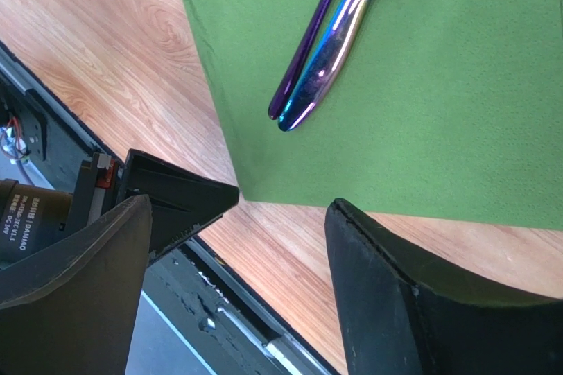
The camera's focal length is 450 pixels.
With the camera turning rightward, would whatever is at the centre of the current view leave the shot earlier or later than the green napkin at (438, 136)?
earlier
Suppose the gripper grabbed at its current spot and missed the iridescent knife at (336, 40); from the camera's view, was the iridescent knife at (336, 40) to the right or left of the miss?
right
